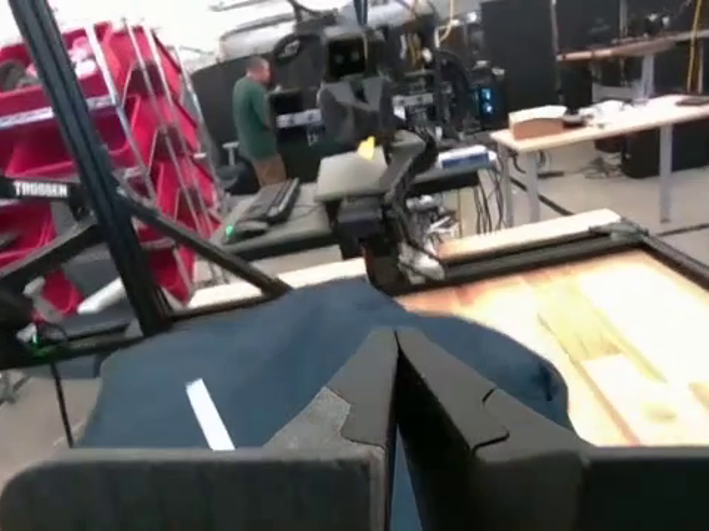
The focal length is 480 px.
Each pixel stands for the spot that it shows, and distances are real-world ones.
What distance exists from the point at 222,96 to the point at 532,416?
4.447 meters

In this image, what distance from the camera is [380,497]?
38mm

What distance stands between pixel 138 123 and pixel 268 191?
1280 millimetres

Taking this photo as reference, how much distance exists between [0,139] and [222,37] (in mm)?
2229

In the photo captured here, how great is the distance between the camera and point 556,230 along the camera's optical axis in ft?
2.662

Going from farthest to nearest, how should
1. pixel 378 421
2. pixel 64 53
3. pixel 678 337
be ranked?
1. pixel 64 53
2. pixel 678 337
3. pixel 378 421

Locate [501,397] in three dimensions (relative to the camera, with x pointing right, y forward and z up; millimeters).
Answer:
(22, 71, -20)

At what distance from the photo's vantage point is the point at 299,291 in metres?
0.528

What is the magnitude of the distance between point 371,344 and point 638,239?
2.437 ft

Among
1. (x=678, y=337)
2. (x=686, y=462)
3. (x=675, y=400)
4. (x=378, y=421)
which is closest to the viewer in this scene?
(x=686, y=462)

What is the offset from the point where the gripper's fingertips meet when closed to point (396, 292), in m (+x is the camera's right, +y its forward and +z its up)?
(0.051, 0.599, -0.021)

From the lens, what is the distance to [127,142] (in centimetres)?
244.9

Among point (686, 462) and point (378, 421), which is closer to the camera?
point (686, 462)

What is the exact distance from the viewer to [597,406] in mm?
424

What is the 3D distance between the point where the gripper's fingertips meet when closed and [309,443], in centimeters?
5.3

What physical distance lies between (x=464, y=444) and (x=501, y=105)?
4959 mm

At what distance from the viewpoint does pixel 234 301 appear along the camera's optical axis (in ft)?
2.524

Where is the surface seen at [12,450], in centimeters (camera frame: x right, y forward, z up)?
(-154.0, 213.7, -83.5)

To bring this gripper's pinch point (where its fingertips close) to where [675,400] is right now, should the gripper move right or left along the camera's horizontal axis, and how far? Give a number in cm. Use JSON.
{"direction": "right", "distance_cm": 26.7}

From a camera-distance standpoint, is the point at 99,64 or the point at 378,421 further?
the point at 99,64

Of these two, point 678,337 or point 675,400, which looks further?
point 678,337

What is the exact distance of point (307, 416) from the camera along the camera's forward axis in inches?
2.57

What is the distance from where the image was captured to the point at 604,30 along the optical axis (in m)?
4.294

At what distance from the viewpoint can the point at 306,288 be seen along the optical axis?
526mm

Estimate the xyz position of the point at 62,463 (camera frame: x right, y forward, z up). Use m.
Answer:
(-0.021, 0.034, -0.014)

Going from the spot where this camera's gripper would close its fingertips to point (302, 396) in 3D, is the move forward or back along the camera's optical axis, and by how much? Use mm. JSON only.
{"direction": "forward", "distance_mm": 234}

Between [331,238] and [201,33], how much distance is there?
3461 millimetres
